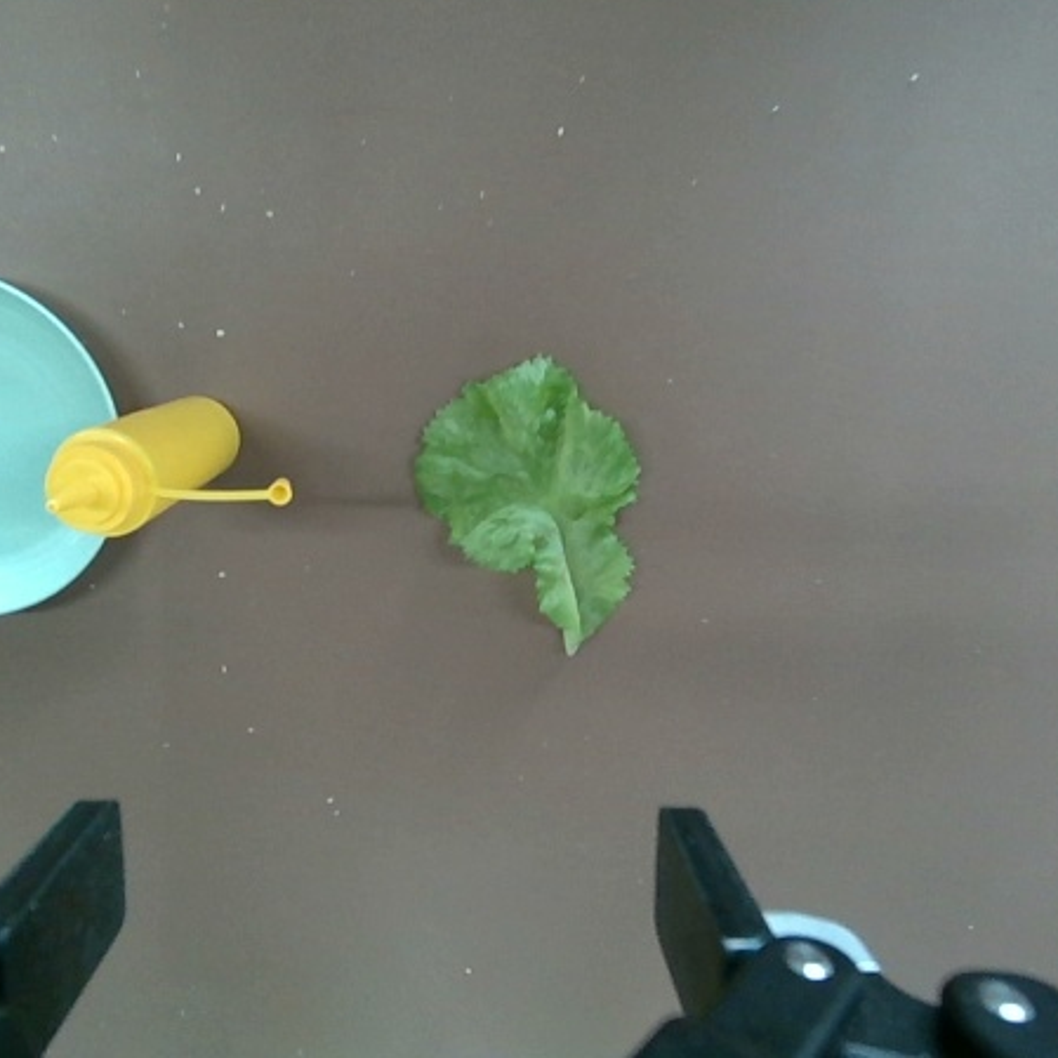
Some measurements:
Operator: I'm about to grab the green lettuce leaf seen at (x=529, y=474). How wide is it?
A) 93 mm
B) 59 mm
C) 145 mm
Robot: C
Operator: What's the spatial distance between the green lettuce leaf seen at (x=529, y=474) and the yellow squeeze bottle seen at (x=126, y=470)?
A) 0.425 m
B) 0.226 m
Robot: B
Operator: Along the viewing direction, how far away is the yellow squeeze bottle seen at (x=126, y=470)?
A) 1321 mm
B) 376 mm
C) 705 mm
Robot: B
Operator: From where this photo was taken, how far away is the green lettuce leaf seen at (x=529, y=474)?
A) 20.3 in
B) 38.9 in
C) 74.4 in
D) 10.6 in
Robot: A
